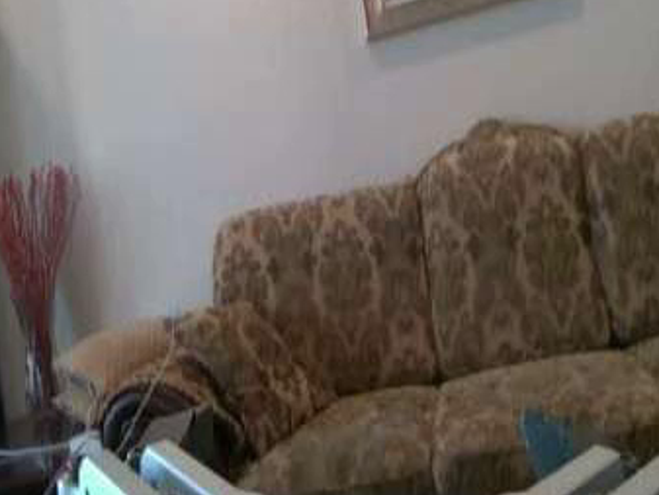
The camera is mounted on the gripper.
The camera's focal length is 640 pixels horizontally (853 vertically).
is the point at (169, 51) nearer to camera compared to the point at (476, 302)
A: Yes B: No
B
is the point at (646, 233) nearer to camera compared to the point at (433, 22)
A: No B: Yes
B
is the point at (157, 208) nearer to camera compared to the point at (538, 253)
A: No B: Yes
A
